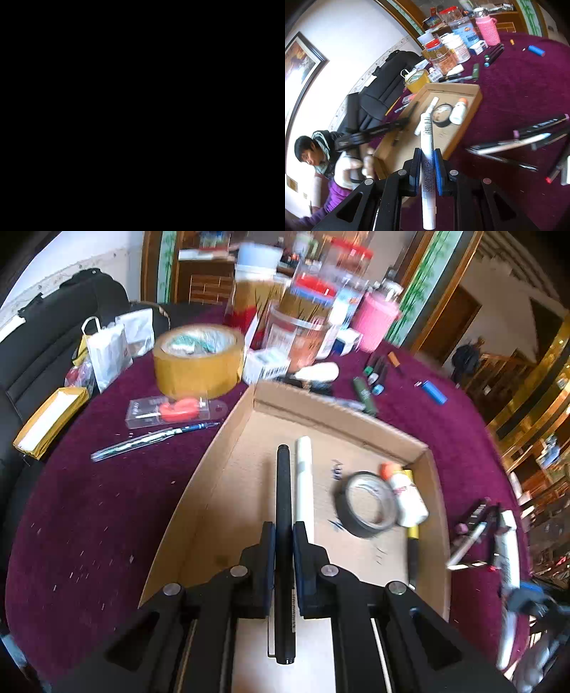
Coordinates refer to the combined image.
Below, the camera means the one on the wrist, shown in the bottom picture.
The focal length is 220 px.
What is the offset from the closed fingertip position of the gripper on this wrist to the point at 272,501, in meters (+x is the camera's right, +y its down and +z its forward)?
(-0.009, -0.010, 0.044)

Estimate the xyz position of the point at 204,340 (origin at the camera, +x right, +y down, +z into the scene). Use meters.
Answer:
(-0.100, -0.163, 0.228)

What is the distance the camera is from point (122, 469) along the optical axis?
6.07 inches

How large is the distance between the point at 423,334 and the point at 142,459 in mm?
1435

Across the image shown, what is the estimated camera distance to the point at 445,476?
0.869 feet

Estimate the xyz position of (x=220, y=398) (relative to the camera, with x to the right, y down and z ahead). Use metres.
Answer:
(-0.070, -0.080, 0.226)

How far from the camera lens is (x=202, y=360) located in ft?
0.600

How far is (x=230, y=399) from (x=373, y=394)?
0.226 meters

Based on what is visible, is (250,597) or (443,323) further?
(443,323)

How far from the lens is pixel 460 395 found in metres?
0.544

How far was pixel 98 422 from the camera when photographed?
6.58 inches

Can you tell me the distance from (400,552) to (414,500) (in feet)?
0.164

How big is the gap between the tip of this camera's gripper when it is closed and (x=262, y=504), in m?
0.045

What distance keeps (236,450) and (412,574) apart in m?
0.198

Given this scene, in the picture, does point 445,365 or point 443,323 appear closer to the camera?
point 443,323

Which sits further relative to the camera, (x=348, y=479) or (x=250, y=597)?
(x=348, y=479)

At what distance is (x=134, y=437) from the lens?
0.173m

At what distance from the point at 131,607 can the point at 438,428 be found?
504 mm

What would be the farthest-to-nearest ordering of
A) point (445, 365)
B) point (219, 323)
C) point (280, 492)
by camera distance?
point (445, 365), point (219, 323), point (280, 492)

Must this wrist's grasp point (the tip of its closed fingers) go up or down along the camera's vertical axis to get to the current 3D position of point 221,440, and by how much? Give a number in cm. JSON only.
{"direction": "up", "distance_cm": 5.7}

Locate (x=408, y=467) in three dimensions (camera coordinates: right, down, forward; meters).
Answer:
(0.148, -0.003, 0.231)

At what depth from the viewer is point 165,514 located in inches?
5.82

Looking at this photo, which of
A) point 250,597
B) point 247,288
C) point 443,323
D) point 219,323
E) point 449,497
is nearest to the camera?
point 250,597

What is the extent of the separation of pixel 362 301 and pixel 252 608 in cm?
53.6

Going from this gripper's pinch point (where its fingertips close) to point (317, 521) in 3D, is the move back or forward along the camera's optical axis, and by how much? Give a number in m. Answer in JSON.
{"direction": "forward", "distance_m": 0.041}

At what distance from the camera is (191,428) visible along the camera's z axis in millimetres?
192

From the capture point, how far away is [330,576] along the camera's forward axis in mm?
76
